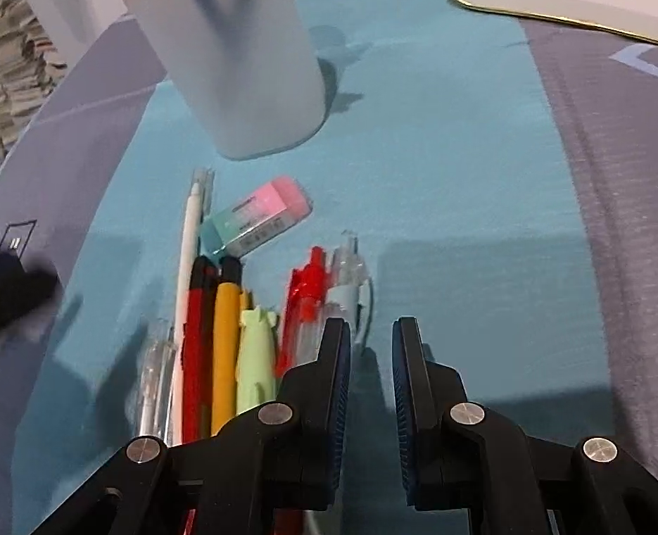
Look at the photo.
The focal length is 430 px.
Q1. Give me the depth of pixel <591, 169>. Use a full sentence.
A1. In camera coordinates, pixel <591, 169> has a depth of 15.8 cm.

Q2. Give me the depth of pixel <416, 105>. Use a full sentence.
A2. In camera coordinates, pixel <416, 105> has a depth of 20.3 cm.

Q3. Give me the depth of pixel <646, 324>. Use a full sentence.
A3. In camera coordinates, pixel <646, 324> has a depth of 12.2 cm.

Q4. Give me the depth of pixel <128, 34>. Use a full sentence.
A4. In camera coordinates, pixel <128, 34> has a depth of 36.5 cm.

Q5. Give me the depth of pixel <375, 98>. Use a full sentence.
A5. In camera coordinates, pixel <375, 98> has a depth of 21.3 cm.

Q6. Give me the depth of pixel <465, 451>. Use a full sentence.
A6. In camera coordinates, pixel <465, 451> has a depth of 7.3 cm.

